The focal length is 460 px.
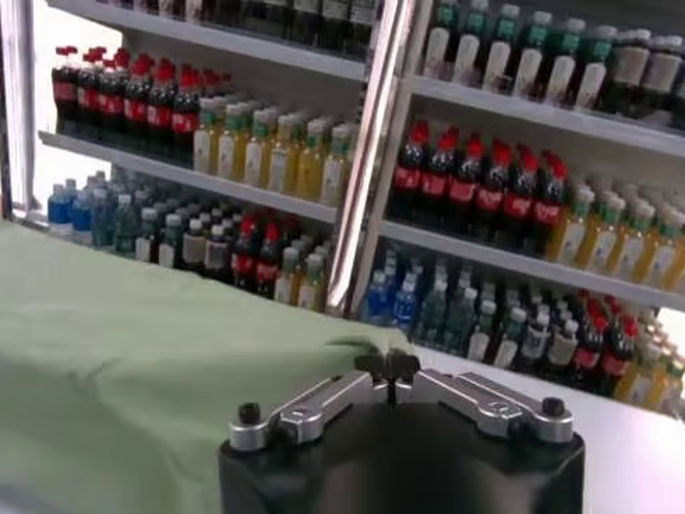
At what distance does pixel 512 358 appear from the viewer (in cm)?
121.4

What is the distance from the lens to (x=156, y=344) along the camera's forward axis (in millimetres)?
415

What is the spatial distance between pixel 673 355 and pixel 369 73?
1.027 m

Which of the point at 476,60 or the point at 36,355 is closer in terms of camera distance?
the point at 36,355

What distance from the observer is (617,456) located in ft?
1.258

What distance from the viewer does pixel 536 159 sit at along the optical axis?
3.836 ft

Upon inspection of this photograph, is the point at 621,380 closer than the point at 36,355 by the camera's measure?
No

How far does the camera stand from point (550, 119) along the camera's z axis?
3.398 ft

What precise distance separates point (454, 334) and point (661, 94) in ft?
2.468

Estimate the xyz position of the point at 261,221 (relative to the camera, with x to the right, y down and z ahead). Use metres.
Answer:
(-0.233, -0.103, 1.370)

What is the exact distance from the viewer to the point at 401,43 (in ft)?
3.249

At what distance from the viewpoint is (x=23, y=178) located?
2173 mm

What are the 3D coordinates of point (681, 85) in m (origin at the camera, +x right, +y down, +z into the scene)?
(0.759, -0.383, 0.980)

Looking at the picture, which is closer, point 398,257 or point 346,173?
point 346,173

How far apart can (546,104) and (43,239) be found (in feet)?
3.343

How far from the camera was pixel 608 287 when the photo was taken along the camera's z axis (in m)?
1.083

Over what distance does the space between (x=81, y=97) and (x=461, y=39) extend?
1007 millimetres

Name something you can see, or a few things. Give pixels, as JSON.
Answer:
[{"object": "cloth", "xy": [105, 363]}]
